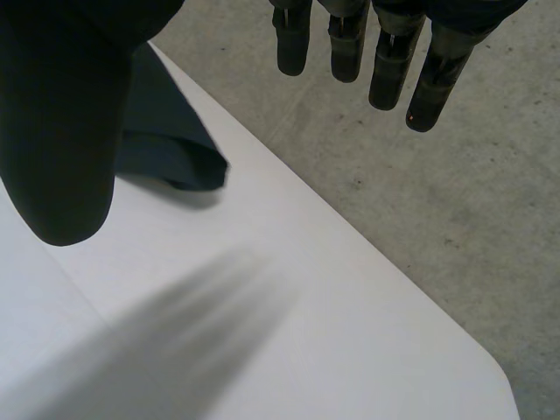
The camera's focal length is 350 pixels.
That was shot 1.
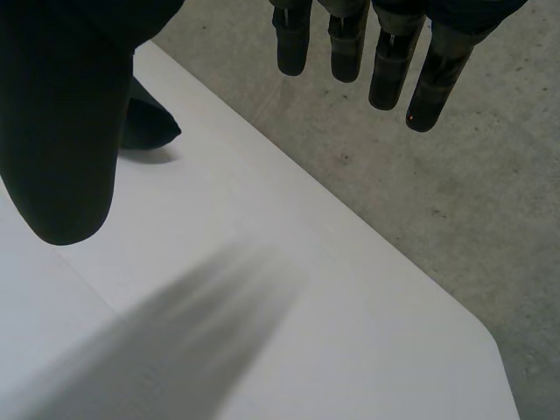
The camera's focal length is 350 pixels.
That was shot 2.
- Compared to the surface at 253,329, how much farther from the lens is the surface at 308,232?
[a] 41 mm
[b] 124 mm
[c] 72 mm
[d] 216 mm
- [d] 216 mm
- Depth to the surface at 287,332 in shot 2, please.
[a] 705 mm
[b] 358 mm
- [b] 358 mm
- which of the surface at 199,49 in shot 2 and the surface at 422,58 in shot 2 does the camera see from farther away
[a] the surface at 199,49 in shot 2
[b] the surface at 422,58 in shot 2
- [a] the surface at 199,49 in shot 2
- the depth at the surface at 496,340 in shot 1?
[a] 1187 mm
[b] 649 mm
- [b] 649 mm
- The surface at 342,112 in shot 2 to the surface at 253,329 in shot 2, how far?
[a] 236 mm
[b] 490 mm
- [b] 490 mm
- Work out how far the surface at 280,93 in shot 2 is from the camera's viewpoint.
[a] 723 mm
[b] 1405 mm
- [a] 723 mm
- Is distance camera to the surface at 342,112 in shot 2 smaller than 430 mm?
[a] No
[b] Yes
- [a] No
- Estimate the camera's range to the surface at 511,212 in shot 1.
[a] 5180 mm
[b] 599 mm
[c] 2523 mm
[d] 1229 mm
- [b] 599 mm
